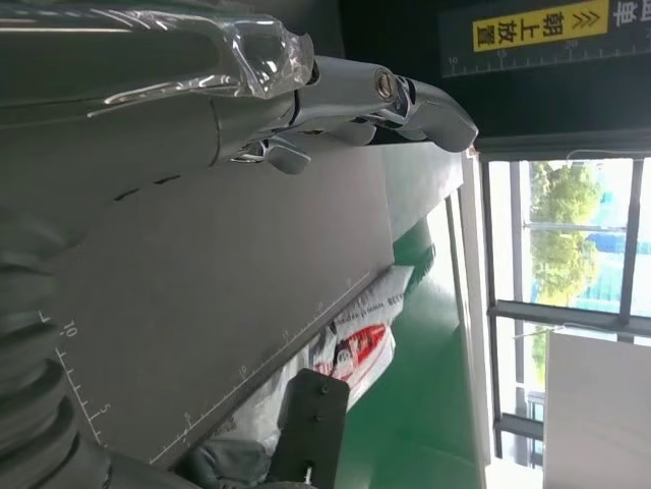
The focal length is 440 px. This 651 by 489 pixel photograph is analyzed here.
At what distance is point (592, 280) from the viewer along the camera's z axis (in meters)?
1.400

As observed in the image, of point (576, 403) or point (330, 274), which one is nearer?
point (330, 274)

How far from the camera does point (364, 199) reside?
1.259 ft

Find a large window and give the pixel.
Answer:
(633, 234)

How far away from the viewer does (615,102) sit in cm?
24.8

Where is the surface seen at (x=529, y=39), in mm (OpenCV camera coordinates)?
(127, -128, 262)

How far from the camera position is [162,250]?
0.230m

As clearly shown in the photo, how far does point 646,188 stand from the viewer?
1.234 metres

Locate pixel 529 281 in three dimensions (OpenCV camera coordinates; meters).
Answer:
(0.738, 0.134, 1.524)

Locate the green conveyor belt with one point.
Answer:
(419, 409)

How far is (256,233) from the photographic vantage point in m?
0.286

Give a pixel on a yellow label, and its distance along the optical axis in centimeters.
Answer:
[540, 24], 25.6 centimeters

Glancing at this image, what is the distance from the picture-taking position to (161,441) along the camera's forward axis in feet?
0.758

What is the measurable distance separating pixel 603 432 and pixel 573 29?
5.303 ft

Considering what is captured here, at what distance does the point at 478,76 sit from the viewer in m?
0.288

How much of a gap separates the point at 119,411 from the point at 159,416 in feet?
0.077

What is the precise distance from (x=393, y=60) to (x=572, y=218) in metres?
1.325

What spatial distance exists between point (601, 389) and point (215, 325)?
1.560 meters

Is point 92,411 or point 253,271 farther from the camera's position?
point 253,271
